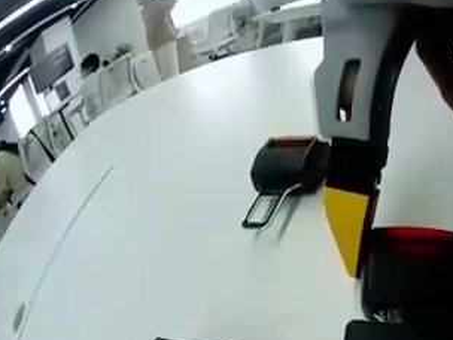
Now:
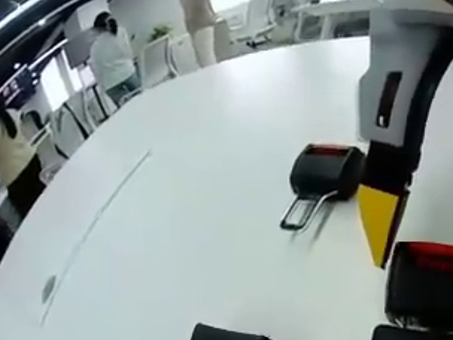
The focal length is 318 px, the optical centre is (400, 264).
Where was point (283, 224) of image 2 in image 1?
[246, 223]
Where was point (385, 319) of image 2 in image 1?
[360, 315]
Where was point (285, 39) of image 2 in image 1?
[246, 49]
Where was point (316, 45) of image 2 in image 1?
[276, 48]
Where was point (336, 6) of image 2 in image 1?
[296, 12]
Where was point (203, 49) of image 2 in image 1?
[166, 66]
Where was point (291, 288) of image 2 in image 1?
[256, 292]
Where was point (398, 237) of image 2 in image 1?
[371, 230]
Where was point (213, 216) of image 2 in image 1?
[174, 224]
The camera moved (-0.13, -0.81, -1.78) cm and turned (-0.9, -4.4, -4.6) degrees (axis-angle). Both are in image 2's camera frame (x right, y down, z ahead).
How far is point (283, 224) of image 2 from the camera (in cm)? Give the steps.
In image 1: (246, 223)
Lens distortion: too large to triangulate
Estimated depth ≈ 22.3 cm
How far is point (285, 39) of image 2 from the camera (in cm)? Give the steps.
In image 1: (246, 49)
Lens distortion: too large to triangulate
Estimated depth ≈ 267.7 cm
